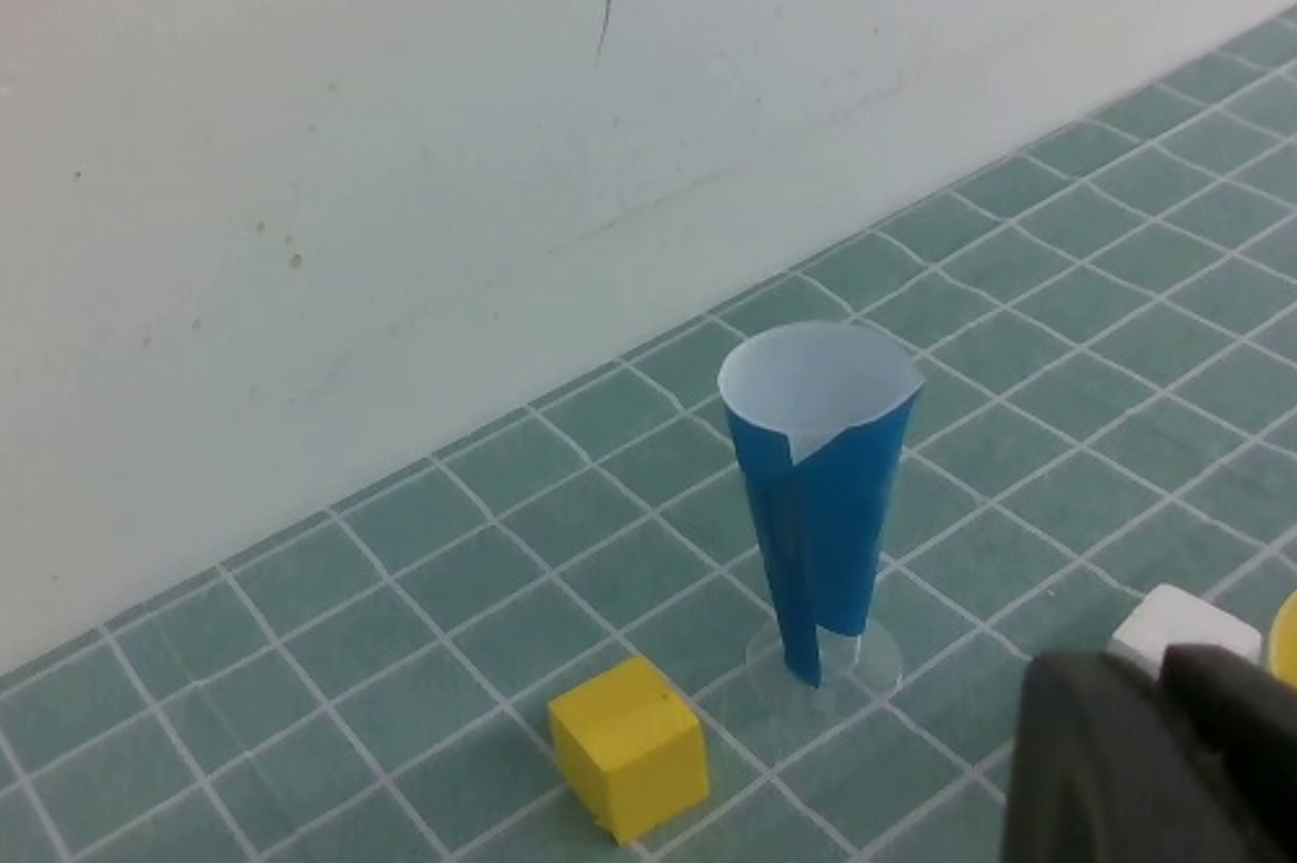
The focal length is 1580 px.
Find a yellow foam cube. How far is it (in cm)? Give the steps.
Pixel: (625, 736)
Opposite edges: (590, 678), (671, 817)
Span in pixels = √((671 − 590)² + (817 − 678)²) = 161 px
Physical span ≈ 5.1 cm
Distance = focal length × physical span ÷ span in pixels = 1580 × 5.1 ÷ 161 = 50.0 cm
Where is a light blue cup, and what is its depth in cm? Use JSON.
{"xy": [817, 393], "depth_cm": 48.8}
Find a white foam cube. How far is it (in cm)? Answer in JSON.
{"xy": [1168, 619], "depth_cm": 51.8}
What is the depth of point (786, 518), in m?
0.487
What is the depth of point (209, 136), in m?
0.561
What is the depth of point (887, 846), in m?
0.495
